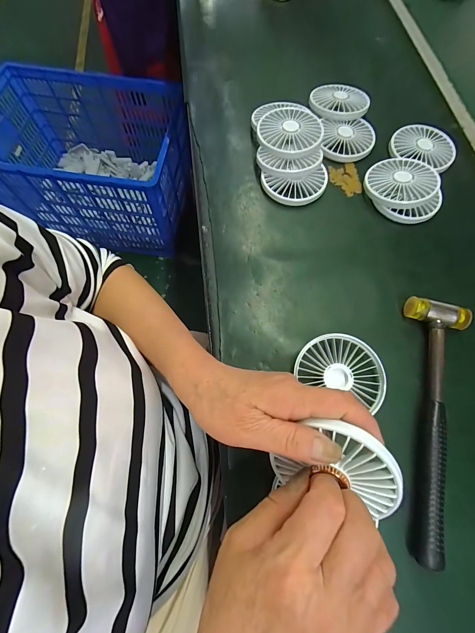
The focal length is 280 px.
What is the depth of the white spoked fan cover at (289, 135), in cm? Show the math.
Opposite edges: (256, 132), (323, 132)
Physical span ≈ 9.4 cm
Span in the image = 323 - 256 = 67 px
Depth = focal length · physical span / span in the image = 280 · 9.4 / 67 = 39.3 cm
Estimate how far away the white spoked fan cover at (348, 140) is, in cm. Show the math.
Opposite edges: (322, 140), (375, 140)
Physical span ≈ 8.0 cm
Span in the image = 375 - 322 = 53 px
Depth = focal length · physical span / span in the image = 280 · 8.0 / 53 = 42.3 cm
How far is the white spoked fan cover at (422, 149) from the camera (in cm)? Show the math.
Opposite edges: (392, 135), (456, 157)
Physical span ≈ 9.8 cm
Span in the image = √((456 - 392)² + (157 - 135)²) = 68 px
Depth = focal length · physical span / span in the image = 280 · 9.8 / 68 = 40.4 cm
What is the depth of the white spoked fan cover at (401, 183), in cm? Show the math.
Opposite edges: (363, 183), (440, 183)
Physical span ≈ 10.3 cm
Span in the image = 440 - 363 = 77 px
Depth = focal length · physical span / span in the image = 280 · 10.3 / 77 = 37.5 cm
